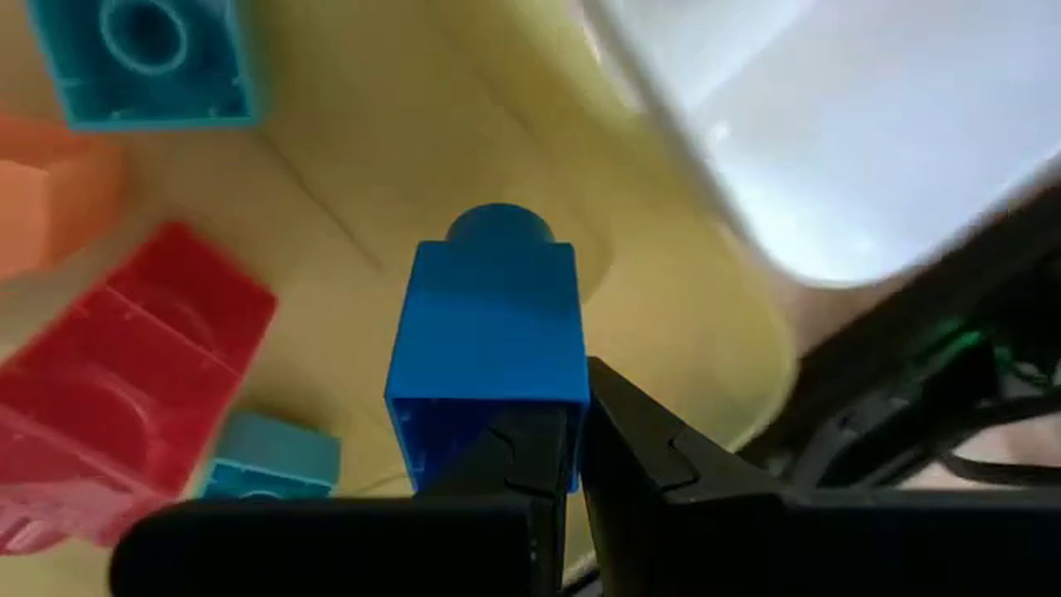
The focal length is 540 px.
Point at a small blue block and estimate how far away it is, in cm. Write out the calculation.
Position in the image: (274, 461)
Opposite edges: (214, 456), (339, 456)
Span in the image = 339 - 214 = 125 px
Physical span ~ 3.2 cm
Distance = focal length * physical span / span in the image = 540 * 3.2 / 125 = 13.8 cm
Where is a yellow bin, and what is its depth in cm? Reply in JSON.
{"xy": [448, 106], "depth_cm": 13.3}
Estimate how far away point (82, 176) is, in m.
0.104
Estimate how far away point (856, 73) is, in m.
0.113
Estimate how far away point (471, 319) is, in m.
0.094
